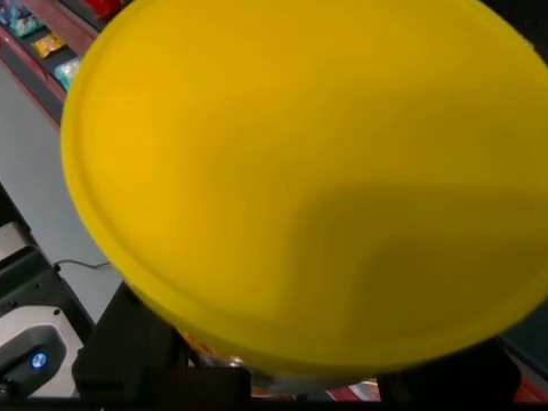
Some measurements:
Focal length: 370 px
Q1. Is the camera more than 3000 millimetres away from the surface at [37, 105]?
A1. no

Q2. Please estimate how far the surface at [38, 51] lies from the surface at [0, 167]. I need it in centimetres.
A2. about 62.8 centimetres

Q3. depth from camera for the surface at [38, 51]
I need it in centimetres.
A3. about 109.9 centimetres

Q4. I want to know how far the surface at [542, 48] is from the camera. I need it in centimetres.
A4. about 38.0 centimetres

